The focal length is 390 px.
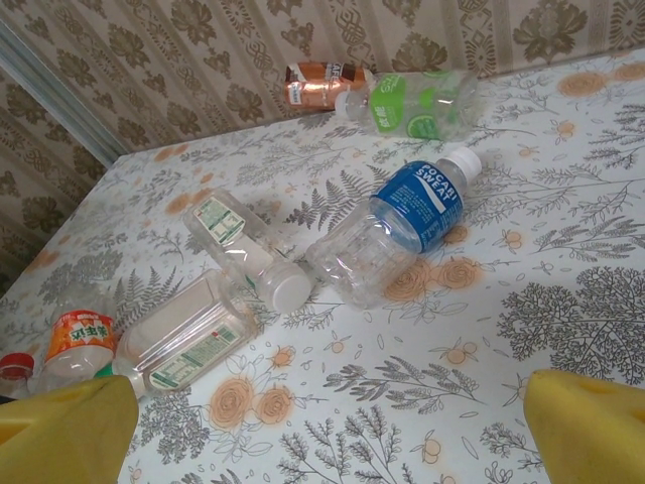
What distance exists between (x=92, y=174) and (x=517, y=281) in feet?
2.643

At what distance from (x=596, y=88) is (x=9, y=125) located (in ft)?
2.792

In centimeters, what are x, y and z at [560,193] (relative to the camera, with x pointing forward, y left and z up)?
(31.2, -18.9, 3.9)

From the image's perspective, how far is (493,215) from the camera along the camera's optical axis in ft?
1.070

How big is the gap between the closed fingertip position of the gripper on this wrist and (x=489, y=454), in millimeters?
182

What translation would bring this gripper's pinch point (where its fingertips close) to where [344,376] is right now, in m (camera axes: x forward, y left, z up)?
(0.197, -0.013, -0.064)

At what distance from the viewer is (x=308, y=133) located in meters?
0.529

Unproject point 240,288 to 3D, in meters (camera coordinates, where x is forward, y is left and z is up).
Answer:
(0.393, 0.085, -0.047)

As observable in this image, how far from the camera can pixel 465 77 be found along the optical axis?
37.0 cm

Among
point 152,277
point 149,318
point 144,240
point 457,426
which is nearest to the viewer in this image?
point 457,426

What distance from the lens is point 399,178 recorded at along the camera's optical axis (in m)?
0.304

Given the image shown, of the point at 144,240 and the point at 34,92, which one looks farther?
the point at 34,92

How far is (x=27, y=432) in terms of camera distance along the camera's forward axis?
6.6 cm

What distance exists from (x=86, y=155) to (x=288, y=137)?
1.591 ft

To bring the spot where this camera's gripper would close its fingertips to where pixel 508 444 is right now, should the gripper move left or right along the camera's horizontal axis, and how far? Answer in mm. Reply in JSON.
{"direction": "right", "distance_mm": 103}

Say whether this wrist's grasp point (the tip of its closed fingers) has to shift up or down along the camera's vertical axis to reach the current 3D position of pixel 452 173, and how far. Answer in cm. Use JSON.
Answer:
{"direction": "up", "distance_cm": 8.8}

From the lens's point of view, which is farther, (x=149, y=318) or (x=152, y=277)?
(x=152, y=277)

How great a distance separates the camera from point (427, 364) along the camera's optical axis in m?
0.270

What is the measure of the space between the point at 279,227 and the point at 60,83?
577 millimetres

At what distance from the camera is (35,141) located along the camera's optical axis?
27.47 inches

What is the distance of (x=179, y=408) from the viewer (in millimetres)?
331

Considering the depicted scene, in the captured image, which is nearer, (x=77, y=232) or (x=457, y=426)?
(x=457, y=426)

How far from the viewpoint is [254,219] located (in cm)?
36.5

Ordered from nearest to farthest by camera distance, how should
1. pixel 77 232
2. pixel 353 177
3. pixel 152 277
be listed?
pixel 353 177, pixel 152 277, pixel 77 232

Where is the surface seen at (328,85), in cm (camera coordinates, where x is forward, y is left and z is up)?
(49.3, -0.3, 19.6)

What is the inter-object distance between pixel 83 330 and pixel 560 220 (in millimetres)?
433
